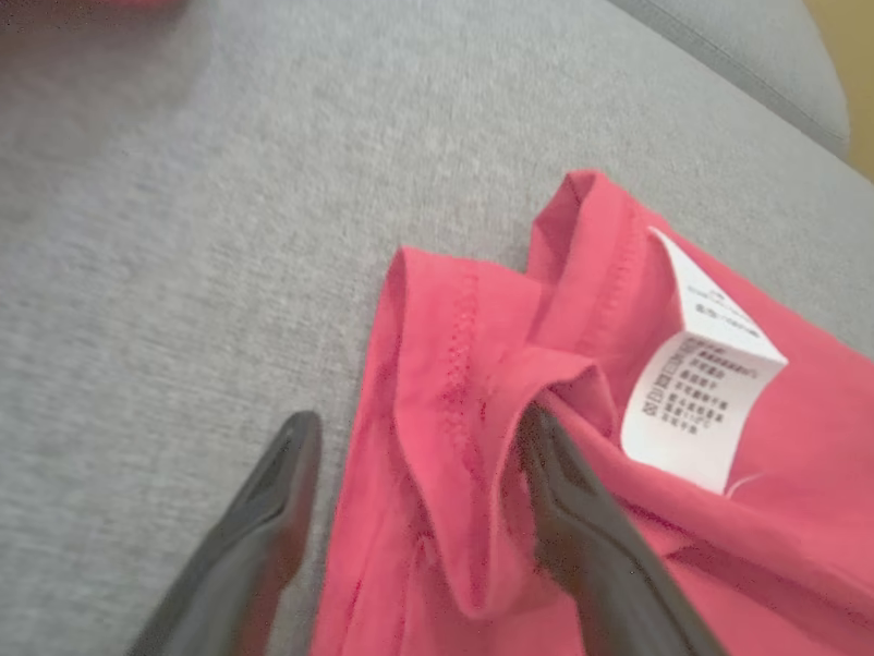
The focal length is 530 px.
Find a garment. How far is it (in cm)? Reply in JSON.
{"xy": [756, 574], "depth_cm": 12.6}
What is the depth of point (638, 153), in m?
0.198
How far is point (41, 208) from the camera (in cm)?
10.1
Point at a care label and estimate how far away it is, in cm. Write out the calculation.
Position in the image: (695, 390)
Endpoints: (652, 356), (774, 378)
Span in the image = sqrt((774 - 652)**2 + (378 - 356)**2) = 124 px
Real span ~ 2.7 cm
Distance from the camera = focal length * real span / span in the image = 530 * 2.7 / 124 = 11.5 cm
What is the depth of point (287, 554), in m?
0.080
